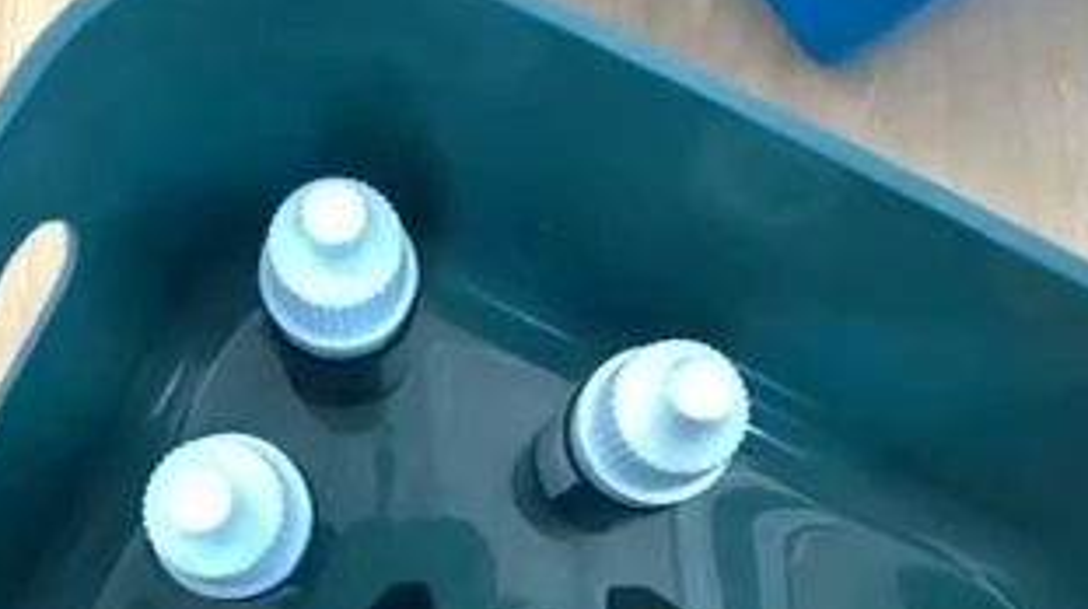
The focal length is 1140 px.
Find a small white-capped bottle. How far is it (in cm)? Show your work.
Pixel: (229, 516)
Opposite edges: (145, 516), (313, 516)
Size in pixels = 313 - 145 = 168 px
Physical size ≈ 1.7 cm
Depth = focal length * physical size / size in pixels = 1140 * 1.7 / 168 = 11.5 cm
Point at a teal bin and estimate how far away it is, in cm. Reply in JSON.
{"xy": [1061, 516], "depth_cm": 13.8}
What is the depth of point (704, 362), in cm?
11.3
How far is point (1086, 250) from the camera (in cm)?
16.7
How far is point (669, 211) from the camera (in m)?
0.121
